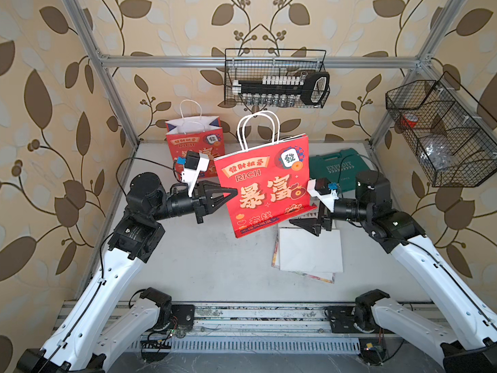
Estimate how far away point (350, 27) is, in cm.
85.3
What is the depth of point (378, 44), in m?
0.895
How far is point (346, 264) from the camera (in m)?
0.863
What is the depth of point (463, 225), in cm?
77.3
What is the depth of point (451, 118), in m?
0.768
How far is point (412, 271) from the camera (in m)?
0.484
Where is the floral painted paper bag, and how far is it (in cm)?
(328, 277), 83.0 cm
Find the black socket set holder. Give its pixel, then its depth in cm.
(313, 88), 85.3 cm
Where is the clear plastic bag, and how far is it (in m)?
(436, 154), 0.713 m
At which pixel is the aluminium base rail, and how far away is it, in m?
(317, 327), 0.746 m
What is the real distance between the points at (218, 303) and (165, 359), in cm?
19.7
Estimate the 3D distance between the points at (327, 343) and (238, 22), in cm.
103.1
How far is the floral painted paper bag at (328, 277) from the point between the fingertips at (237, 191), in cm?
50.0
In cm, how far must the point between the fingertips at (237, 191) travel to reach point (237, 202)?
2.9
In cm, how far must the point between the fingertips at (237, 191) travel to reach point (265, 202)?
8.4
